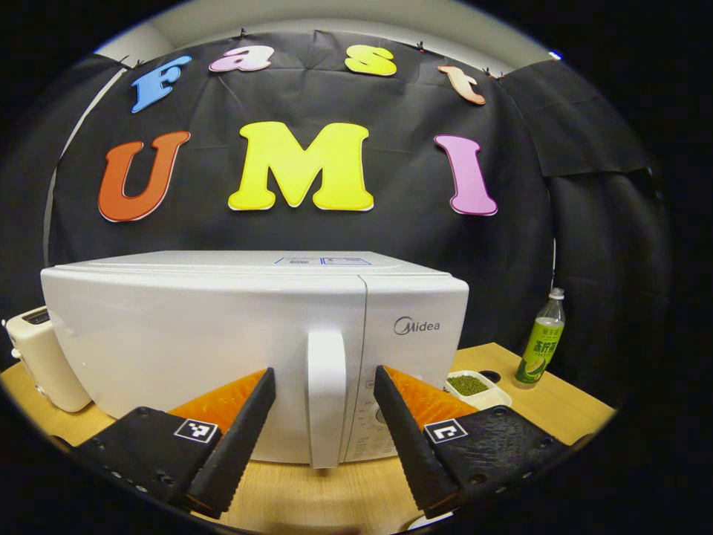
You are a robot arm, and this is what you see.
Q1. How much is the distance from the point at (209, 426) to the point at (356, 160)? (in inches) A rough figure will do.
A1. Around 24 inches, point to point.

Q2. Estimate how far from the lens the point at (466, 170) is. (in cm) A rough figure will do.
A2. Somewhere near 60 centimeters.

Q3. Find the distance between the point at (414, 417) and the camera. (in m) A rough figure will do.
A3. About 0.09 meters.

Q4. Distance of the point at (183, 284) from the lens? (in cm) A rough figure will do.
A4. The point at (183, 284) sits about 12 centimeters away.

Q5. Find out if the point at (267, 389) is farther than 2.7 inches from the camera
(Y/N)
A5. Y

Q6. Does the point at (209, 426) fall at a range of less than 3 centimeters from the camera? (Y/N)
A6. N

